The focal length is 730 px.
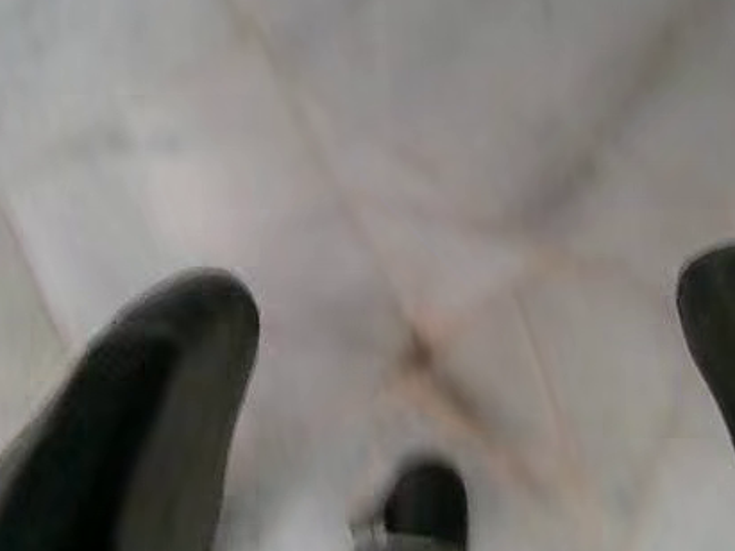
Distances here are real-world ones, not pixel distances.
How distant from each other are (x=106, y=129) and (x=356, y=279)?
0.28 m

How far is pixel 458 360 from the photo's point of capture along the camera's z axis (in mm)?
617

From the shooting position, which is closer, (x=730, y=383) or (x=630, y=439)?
(x=730, y=383)

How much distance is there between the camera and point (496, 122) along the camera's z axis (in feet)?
2.03

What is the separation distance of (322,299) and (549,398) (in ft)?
0.70

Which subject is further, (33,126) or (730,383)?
(33,126)

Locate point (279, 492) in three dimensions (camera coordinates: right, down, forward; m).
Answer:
(-0.077, 0.193, 0.635)

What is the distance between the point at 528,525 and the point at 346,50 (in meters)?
0.44

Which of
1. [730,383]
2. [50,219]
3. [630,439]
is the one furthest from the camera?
[50,219]

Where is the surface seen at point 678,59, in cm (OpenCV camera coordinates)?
(26.3, -18.1, 60.2)

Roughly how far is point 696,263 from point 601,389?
527 mm

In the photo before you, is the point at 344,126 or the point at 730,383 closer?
the point at 730,383

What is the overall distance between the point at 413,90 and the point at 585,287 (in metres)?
0.23

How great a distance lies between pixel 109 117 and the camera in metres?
0.69

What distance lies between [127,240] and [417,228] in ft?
0.89

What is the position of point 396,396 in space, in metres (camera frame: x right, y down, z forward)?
(0.026, 0.105, 0.626)

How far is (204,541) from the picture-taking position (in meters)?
0.09

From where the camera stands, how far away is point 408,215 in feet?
2.05

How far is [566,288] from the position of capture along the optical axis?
60.5 cm

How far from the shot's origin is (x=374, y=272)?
62.7 cm

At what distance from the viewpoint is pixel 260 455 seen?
64.0 centimetres

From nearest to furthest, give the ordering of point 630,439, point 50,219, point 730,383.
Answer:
point 730,383 → point 630,439 → point 50,219

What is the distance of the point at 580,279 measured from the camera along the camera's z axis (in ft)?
1.98
